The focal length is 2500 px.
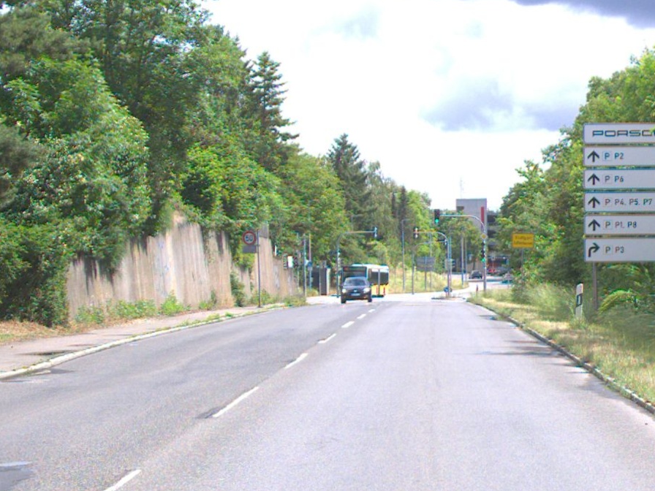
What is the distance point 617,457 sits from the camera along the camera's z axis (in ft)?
64.2

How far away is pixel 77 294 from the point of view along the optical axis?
57.3 metres

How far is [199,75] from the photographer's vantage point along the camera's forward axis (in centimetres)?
7718

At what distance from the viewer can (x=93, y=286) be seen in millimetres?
60777

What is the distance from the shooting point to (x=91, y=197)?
57783 millimetres

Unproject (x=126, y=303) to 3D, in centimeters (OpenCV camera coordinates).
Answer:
(-521, 150, 6559)

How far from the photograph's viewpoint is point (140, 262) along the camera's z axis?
68750 mm

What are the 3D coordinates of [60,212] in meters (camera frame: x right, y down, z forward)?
(-6.06, -0.72, 57.42)

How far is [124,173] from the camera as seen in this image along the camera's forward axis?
6160cm

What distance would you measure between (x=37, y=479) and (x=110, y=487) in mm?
1116

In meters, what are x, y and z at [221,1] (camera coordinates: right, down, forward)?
(-3.18, -7.32, 76.07)

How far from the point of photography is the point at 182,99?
76571 millimetres

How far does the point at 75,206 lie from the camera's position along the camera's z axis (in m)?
57.2
